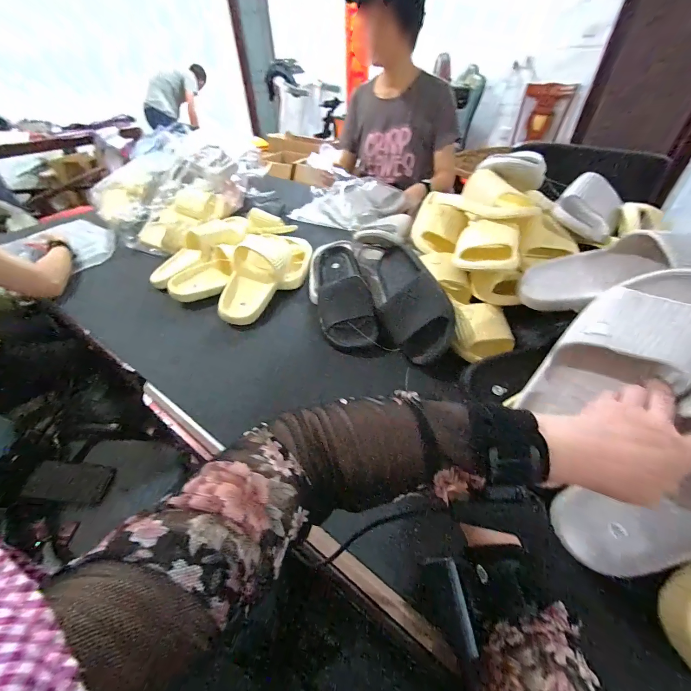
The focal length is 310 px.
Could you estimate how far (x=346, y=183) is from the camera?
1.007m

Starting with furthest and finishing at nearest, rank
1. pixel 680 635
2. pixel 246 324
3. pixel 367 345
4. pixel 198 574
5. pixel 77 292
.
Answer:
pixel 77 292, pixel 246 324, pixel 367 345, pixel 680 635, pixel 198 574

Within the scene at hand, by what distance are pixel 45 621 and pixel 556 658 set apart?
12.11 inches

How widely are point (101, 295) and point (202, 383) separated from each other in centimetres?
51.5

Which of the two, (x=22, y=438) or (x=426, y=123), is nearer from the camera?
(x=22, y=438)

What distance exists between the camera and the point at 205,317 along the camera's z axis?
0.687 metres

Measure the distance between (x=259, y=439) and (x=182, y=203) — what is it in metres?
0.887

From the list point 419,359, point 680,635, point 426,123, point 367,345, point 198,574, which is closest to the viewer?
point 198,574

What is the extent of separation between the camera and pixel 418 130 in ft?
3.803

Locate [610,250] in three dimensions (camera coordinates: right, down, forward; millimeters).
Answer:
(411, -147, 484)

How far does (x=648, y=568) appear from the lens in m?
0.288

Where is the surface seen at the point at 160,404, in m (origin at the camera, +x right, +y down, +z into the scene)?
(-0.304, 0.098, 0.515)

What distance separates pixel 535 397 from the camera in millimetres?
375

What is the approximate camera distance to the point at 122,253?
2.888 ft

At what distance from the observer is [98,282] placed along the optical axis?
2.788 ft

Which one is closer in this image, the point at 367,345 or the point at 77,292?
the point at 367,345

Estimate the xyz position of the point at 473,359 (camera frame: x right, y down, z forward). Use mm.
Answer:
(204, 22, 498)

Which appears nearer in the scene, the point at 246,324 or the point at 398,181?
the point at 246,324

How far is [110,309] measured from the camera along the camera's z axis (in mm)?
876

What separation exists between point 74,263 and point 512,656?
1.176 meters

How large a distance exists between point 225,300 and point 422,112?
1041 mm

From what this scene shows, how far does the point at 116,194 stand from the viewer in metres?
1.102

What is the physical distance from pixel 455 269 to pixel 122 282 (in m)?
0.895
